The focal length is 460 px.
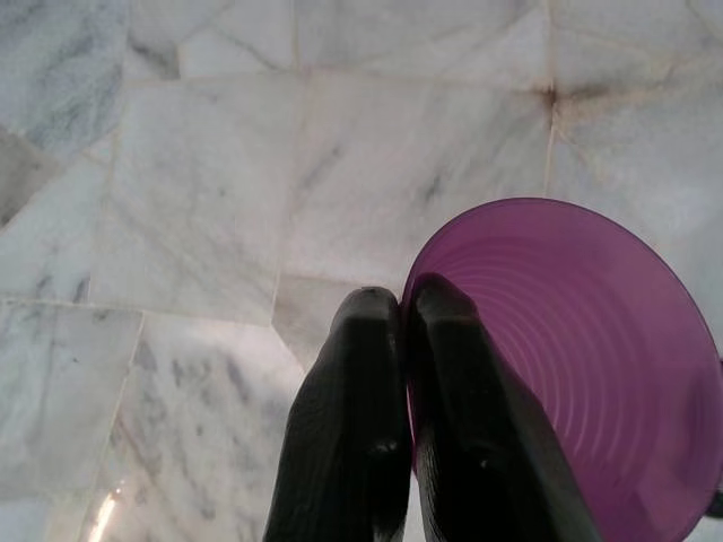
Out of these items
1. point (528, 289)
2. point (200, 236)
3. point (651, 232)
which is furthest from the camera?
point (200, 236)

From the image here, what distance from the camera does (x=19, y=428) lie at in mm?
786

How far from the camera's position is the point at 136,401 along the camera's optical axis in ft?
2.45

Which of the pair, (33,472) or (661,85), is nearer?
(661,85)

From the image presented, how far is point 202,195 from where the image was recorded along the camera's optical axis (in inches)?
29.78

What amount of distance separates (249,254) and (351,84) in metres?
0.32

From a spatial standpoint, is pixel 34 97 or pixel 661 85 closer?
pixel 661 85

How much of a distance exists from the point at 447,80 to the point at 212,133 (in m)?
0.39

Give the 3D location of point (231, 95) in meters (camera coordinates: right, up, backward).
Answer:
(-0.229, 0.291, -0.770)

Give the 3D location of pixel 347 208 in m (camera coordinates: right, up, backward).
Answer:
(-0.030, 0.092, -0.708)

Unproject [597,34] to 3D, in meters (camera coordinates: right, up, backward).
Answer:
(0.336, 0.342, -0.667)

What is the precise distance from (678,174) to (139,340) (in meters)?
0.86

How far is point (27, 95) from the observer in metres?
0.84

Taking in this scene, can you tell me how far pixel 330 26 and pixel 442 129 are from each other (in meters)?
0.26

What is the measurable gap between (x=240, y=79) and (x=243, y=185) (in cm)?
18.7

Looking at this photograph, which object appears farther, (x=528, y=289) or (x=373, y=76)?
(x=373, y=76)

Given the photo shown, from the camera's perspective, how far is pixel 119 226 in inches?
30.89

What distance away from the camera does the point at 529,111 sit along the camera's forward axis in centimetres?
67.4

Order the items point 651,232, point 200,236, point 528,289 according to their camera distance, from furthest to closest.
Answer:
1. point 200,236
2. point 651,232
3. point 528,289

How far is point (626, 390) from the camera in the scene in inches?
4.70

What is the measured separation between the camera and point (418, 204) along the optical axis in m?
0.69

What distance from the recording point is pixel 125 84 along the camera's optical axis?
0.81 m

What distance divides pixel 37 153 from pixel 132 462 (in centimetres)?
57.9
